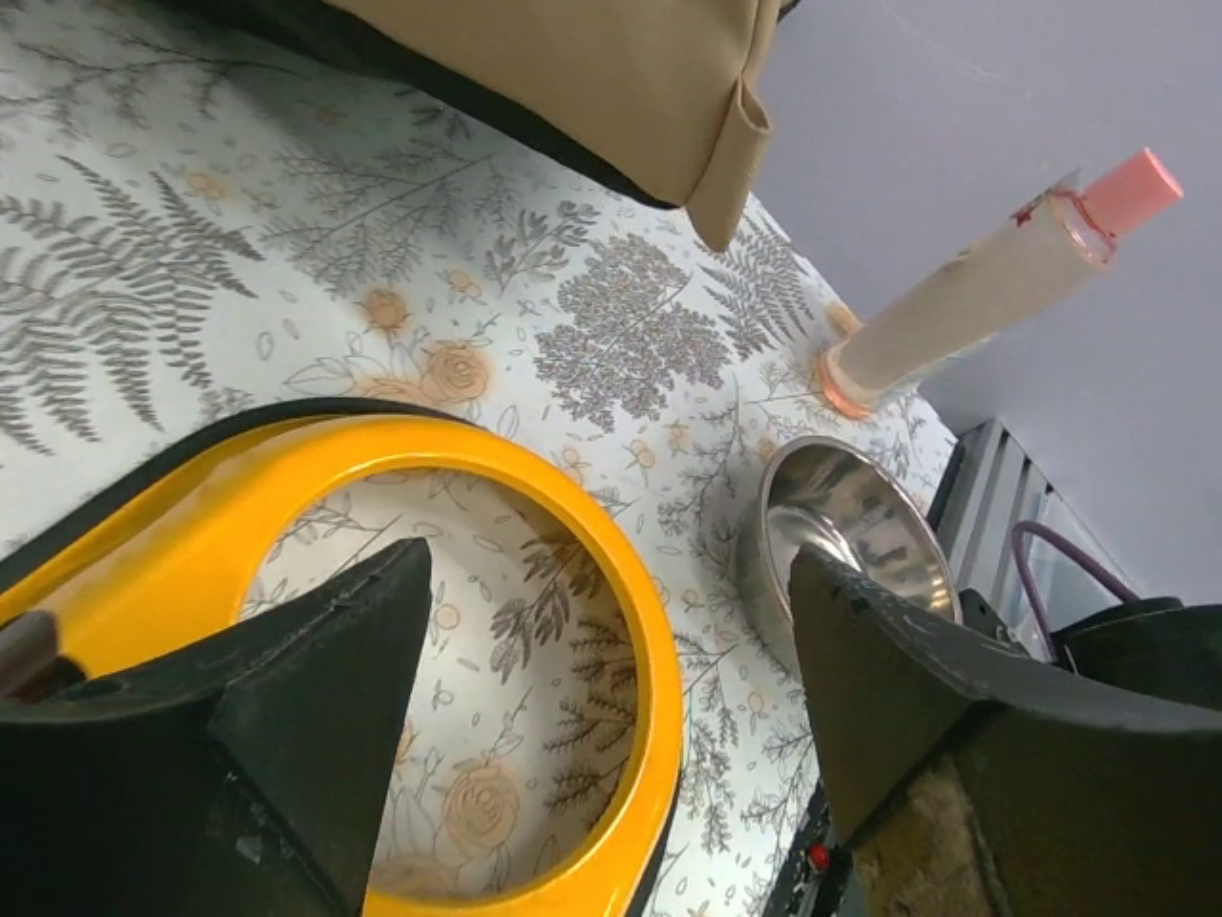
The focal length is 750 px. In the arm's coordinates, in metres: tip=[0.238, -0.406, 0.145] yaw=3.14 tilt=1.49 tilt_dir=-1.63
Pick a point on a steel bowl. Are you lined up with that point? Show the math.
Steel bowl: pixel (825, 497)
Where the gripper would land if lowered vertically: (381, 716)
Error right in the image ≈ 0.210 m
Error up in the image ≈ 0.145 m
Image right, in the arm's axes = (cos(yaw), sin(yaw)) = (cos(3.14), sin(3.14)) = (-1.000, 0.002)
Image up, in the arm's axes = (-sin(yaw), cos(yaw)) = (-0.002, -1.000)
Move = error right × image right + error up × image up = 0.210 × (-1.000, 0.002) + 0.145 × (-0.002, -1.000) = (-0.210, -0.145) m
New position = tip + move = (0.238, -0.406) + (-0.210, -0.145) = (0.028, -0.551) m
Distance to move = √((-0.210)² + (-0.145)²) = 0.255 m
Lined up (within 0.02 m)? 0.255 ≥ 0.02, so no
